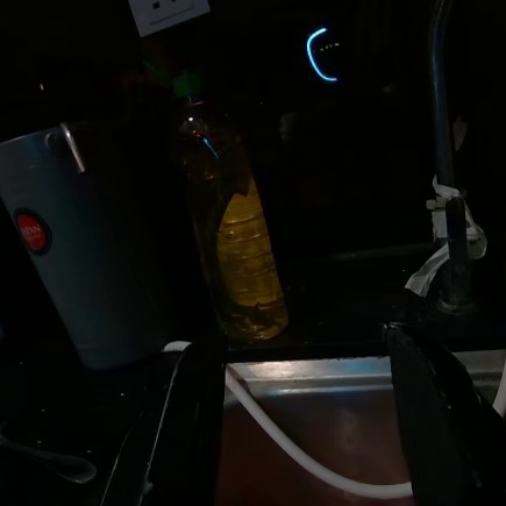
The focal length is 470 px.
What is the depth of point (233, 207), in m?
0.441
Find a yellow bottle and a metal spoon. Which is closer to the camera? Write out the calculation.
Yellow bottle: at (232, 235), depth ~ 45.5 cm
Metal spoon: at (77, 470), depth ~ 34.4 cm
Compare the depths: 34.4 < 45.5
Answer: metal spoon
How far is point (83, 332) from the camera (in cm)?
46.3
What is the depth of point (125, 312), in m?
0.457
